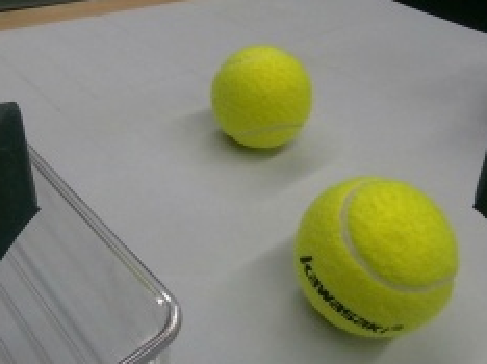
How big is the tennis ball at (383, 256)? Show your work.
True span ≈ 6.2 cm
Opposite edges: (294, 256), (456, 256)
Span in the image = 456 - 294 = 162 px
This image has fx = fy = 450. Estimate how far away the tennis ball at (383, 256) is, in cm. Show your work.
Distance = focal length * true span / span in the image = 450 * 6.2 / 162 = 17.2 cm
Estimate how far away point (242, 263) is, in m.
0.223
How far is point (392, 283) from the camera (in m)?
0.161
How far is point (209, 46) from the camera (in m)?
0.439
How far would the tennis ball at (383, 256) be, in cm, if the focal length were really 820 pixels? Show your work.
Distance = focal length * true span / span in the image = 820 * 6.2 / 162 = 31.4 cm
